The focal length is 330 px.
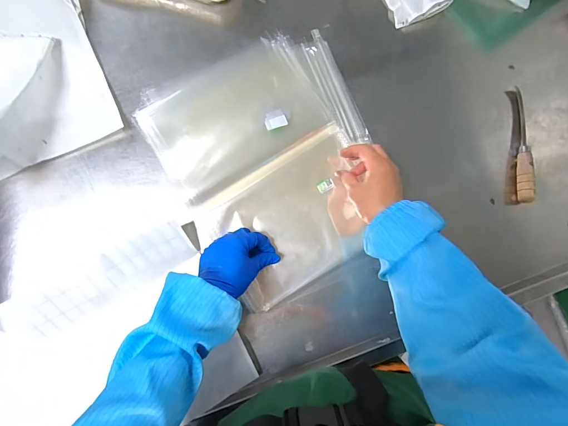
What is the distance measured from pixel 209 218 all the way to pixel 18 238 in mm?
291

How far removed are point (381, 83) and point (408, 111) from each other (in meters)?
0.07

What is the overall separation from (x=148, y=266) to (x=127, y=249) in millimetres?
41

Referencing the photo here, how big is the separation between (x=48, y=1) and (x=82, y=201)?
1.089ft

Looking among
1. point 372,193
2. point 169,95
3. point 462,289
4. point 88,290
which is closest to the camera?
point 462,289

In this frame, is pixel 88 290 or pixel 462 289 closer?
pixel 462 289

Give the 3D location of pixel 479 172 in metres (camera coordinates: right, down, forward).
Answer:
(0.344, -0.072, 0.577)

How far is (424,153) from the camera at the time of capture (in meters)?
0.56

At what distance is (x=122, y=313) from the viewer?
511 mm

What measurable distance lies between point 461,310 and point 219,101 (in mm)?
447

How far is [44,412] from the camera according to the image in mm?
488

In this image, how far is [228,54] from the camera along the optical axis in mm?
551

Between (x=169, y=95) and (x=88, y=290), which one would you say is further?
(x=169, y=95)

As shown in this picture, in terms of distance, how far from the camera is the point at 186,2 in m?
0.57

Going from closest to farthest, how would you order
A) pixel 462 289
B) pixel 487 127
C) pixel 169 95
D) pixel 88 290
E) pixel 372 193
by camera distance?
1. pixel 462 289
2. pixel 372 193
3. pixel 88 290
4. pixel 169 95
5. pixel 487 127

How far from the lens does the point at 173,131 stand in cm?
51.9

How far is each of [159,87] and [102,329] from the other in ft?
1.29

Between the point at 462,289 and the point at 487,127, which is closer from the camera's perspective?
the point at 462,289

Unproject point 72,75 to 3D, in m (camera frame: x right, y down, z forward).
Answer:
(-0.352, -0.227, 0.545)

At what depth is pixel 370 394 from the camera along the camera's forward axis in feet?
1.16

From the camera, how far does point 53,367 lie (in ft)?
1.62

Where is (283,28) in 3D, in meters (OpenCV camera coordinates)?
(-0.001, -0.318, 0.566)

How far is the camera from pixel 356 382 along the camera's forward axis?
371 mm
